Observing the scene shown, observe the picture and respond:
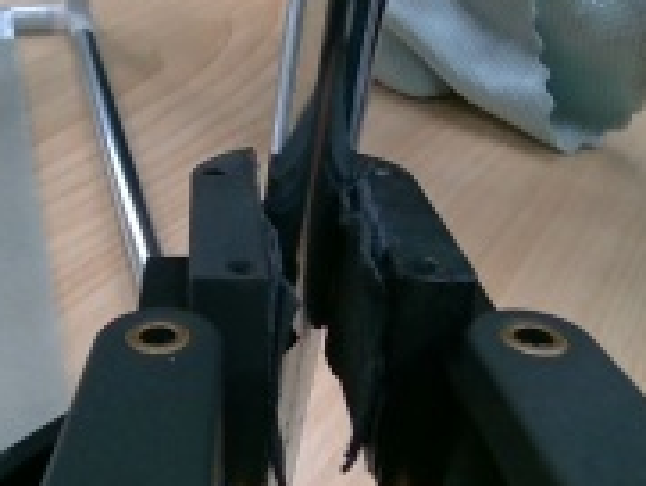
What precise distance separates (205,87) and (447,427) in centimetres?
24.9

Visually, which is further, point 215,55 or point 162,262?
point 215,55

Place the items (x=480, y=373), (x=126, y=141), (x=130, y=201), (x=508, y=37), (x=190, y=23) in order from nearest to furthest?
(x=480, y=373) < (x=130, y=201) < (x=126, y=141) < (x=508, y=37) < (x=190, y=23)

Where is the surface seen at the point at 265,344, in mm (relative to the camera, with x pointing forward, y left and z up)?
(80, 6, -10)

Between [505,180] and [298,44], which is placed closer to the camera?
[298,44]

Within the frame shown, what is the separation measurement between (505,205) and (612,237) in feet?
0.119

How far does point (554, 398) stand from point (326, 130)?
0.037m

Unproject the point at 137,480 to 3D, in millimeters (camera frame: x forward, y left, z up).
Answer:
(56, 14, -17)

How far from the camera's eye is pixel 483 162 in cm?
30.3

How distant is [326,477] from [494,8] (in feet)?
0.663

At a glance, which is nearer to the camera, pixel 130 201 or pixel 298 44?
pixel 298 44

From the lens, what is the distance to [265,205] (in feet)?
0.318

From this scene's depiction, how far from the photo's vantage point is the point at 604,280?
26.2cm

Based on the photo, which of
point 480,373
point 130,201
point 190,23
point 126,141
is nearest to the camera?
point 480,373

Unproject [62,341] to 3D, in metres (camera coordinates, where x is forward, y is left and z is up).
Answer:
(0.200, 0.069, -0.026)

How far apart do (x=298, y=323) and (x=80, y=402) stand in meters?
0.040

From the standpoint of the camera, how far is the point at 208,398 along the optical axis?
65 mm

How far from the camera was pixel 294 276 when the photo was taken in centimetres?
9.7

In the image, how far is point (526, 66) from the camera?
315mm

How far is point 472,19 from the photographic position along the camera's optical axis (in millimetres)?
316

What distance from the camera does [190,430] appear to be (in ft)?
0.201

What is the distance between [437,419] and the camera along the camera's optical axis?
8.5 centimetres
